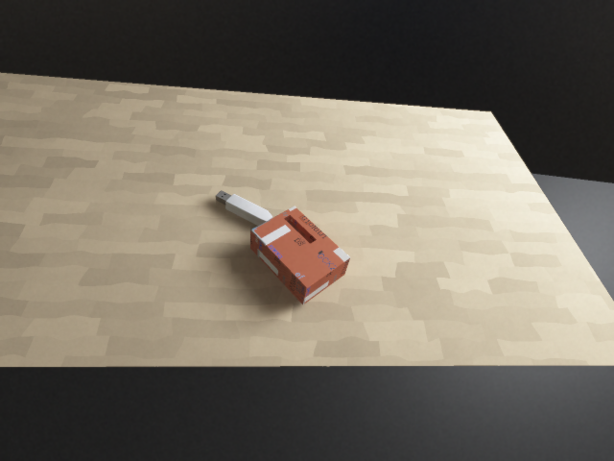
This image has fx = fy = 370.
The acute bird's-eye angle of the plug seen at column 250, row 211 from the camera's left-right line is 29 degrees.
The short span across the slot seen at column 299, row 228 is 0.006 m.
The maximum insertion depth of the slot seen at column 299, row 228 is 0.006 m.
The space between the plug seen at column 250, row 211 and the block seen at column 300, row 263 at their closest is 0.008 m.
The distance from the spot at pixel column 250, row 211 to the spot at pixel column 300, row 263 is 0.072 m.
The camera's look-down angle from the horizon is 49 degrees.
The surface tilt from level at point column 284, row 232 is 0 degrees.
